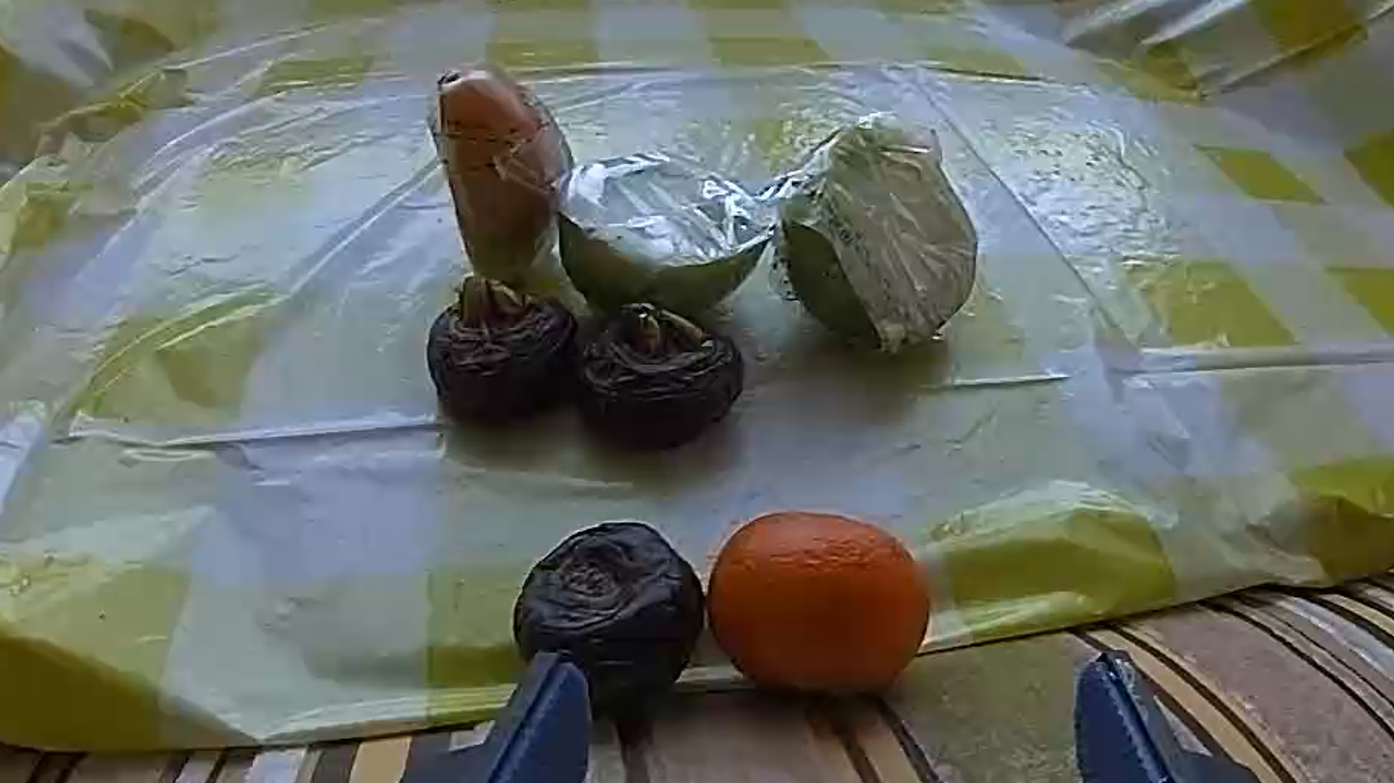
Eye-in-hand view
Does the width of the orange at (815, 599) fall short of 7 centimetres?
yes
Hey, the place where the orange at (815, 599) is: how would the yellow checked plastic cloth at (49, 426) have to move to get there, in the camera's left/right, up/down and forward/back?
right 21.2 centimetres, down 3.2 centimetres, back 2.8 centimetres
